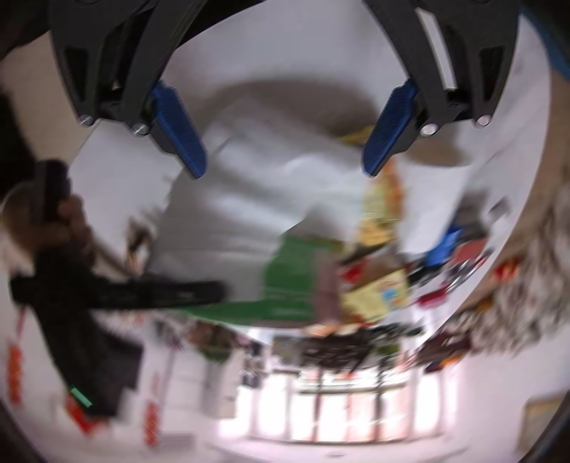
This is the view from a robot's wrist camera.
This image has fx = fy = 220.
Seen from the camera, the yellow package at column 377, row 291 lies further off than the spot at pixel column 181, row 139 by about 0.22 m.
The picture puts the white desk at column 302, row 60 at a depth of 0.12 m.
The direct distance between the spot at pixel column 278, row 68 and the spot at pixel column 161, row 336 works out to 3.10 m.
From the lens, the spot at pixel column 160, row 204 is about 0.26 m away.
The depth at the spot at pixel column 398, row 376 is 3.15 m.
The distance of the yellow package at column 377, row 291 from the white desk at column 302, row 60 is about 0.31 m.
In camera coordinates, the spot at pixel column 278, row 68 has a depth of 0.13 m.
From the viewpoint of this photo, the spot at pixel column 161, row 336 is 2.32 m away.
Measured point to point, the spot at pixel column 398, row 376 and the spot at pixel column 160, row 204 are 4.73 m apart.
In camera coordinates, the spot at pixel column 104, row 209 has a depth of 0.27 m.
